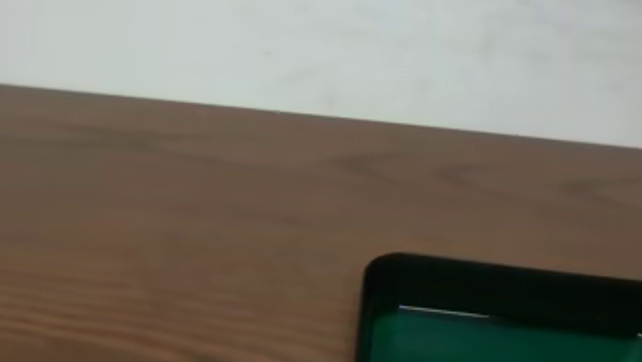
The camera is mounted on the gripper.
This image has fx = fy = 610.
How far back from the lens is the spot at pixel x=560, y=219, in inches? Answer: Around 18.8 inches.
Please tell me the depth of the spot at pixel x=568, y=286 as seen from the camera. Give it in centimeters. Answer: 34.7 centimeters or so.
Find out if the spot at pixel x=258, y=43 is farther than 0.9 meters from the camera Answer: No.
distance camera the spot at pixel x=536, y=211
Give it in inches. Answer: The depth is 19.1 inches.
